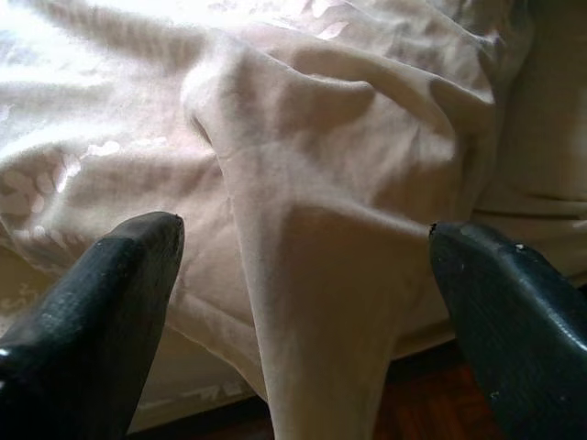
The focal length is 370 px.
[request] Can you tell me which is farther away, the spot at pixel (421, 104) or the spot at pixel (90, 287)? Tell me briefly.
[reply] The spot at pixel (421, 104), I'd say.
[request] Work out how far the spot at pixel (472, 232) is from the camera's viewpoint. Tell me briefly.
[reply] Its depth is about 8.3 centimetres.
[request] Need depth of the spot at pixel (394, 96) from the camera. Tell me briefly.
[reply] It's 17.6 centimetres away.
[request] Give me the direct distance from the spot at pixel (160, 258) to the spot at pixel (472, 232). Tell me briefly.
[reply] Best guess: 7.2 centimetres.
[request] How far does the spot at pixel (93, 215) sit from the spot at pixel (394, 96)? Tell me briefly.
[reply] It's about 15.2 centimetres.
[request] Of the spot at pixel (160, 258) and the spot at pixel (93, 215), is the latter farther from the camera? (yes/no)
[reply] Yes
[request] Camera-to-spot at pixel (183, 20) range? Tell me briefly.
[reply] The spot at pixel (183, 20) sits about 21.4 centimetres away.
[request] Kindly provide the distance between the spot at pixel (183, 20) and the spot at pixel (90, 287). Tell me briefly.
[reply] Best guess: 20.1 centimetres.
